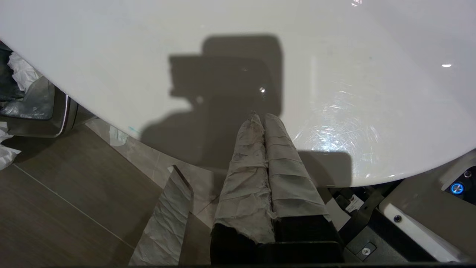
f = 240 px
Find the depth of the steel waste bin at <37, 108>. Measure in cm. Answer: 45.3 cm
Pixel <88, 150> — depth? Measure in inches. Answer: 27.0 in
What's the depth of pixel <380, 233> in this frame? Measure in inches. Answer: 14.0 in
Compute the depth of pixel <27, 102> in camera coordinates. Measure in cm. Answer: 45.9 cm
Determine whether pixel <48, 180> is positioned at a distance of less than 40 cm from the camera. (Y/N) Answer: N
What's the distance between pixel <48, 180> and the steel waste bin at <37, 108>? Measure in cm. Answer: 16.3 cm
